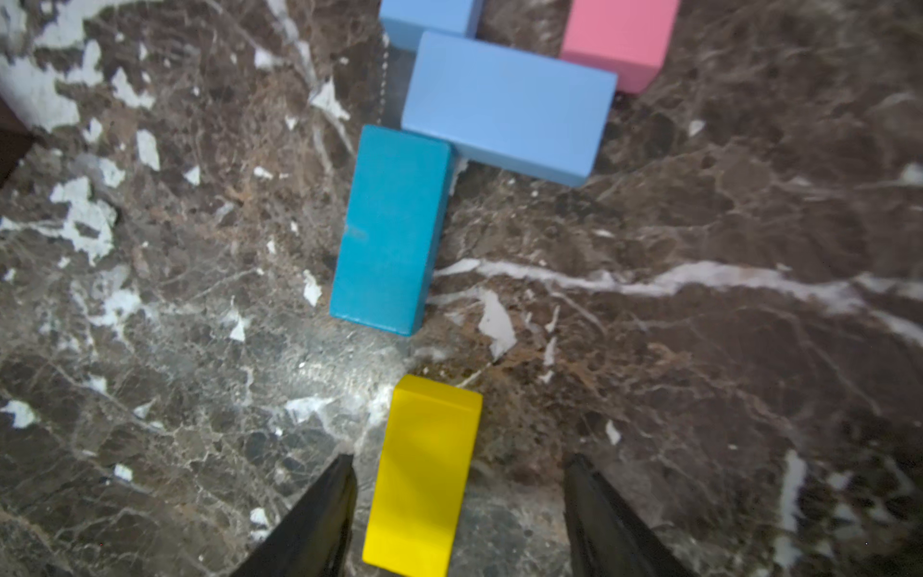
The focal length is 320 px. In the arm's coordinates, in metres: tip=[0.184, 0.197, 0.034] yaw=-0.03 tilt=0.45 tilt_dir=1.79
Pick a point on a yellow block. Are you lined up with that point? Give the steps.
Yellow block: pixel (434, 417)
Spot straight below the gripper: (464, 451)
Gap right in the picture ≈ -0.010 m
Gap up in the picture ≈ 0.011 m
Picture right, in the arm's axes = (cos(yaw), sin(yaw)) = (cos(-0.03), sin(-0.03)) = (1.000, -0.030)
Picture up, in the arm's axes = (-sin(yaw), cos(yaw)) = (0.030, 1.000)
Move = gap right · picture right + gap up · picture up = -0.010 · (1.000, -0.030) + 0.011 · (0.030, 1.000) = (-0.010, 0.011) m
Target = tip + move = (0.184, 0.197) + (-0.010, 0.011) = (0.174, 0.208) m
Length of the move = √((-0.010)² + 0.011²) = 0.015 m
Lined up (within 0.02 m)? 0.015 < 0.02, so yes
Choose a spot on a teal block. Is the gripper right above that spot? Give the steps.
Teal block: pixel (402, 179)
Spot straight below the gripper: (464, 451)
Gap right in the picture ≈ -0.021 m
Gap up in the picture ≈ 0.083 m
Picture right, in the arm's axes = (cos(yaw), sin(yaw)) = (cos(-0.03), sin(-0.03)) = (1.000, -0.030)
Picture up, in the arm's axes = (-sin(yaw), cos(yaw)) = (0.030, 1.000)
Move = gap right · picture right + gap up · picture up = -0.021 · (1.000, -0.030) + 0.083 · (0.030, 1.000) = (-0.019, 0.084) m
Target = tip + move = (0.184, 0.197) + (-0.019, 0.084) = (0.165, 0.281) m
Length of the move = √((-0.019)² + 0.084²) = 0.086 m
Lined up (within 0.02 m)? 0.086 ≥ 0.02, so no
